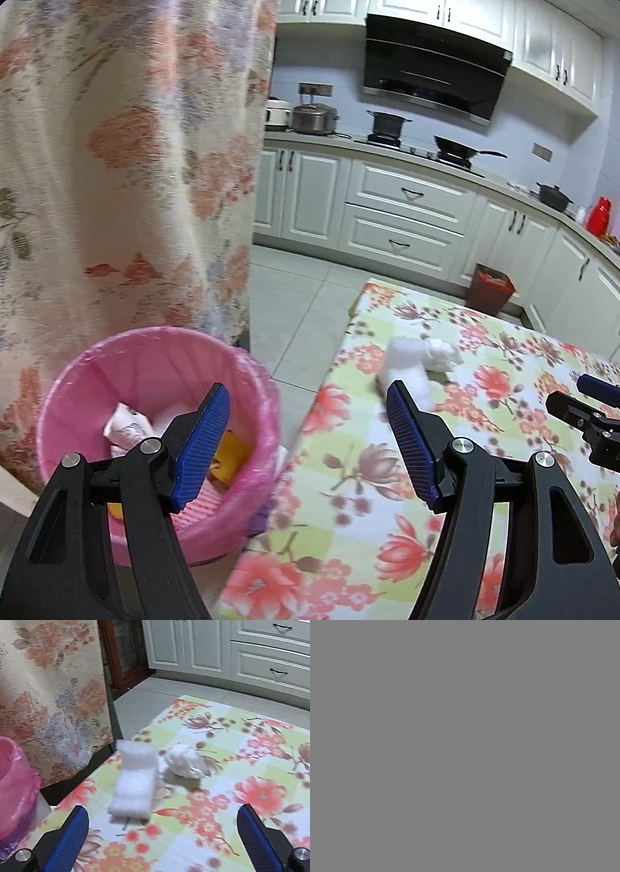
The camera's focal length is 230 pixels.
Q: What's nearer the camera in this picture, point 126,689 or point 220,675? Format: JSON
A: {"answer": "point 220,675"}
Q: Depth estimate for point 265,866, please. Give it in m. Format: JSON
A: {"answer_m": 0.076}
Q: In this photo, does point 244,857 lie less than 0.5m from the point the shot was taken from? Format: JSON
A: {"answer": true}
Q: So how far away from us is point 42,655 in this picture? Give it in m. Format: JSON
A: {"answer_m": 0.472}
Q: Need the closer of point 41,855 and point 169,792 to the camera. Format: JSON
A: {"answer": "point 41,855"}
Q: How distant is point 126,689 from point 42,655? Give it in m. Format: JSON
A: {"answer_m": 1.561}
